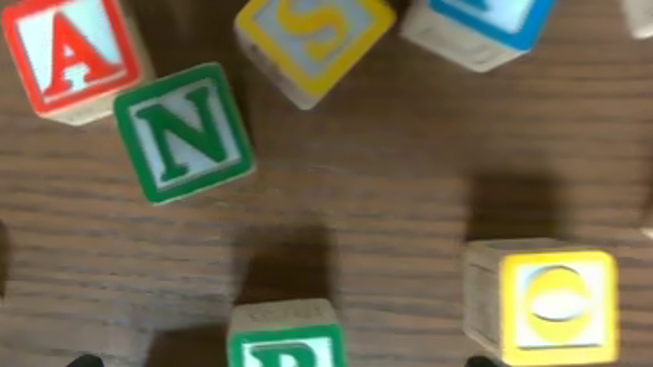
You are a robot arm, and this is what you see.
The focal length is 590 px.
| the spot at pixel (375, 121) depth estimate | 17.8 centimeters |
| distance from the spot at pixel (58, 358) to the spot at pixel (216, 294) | 5.2 centimeters |
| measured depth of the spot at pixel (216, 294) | 17.4 centimeters |
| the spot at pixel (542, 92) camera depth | 18.3 centimeters |
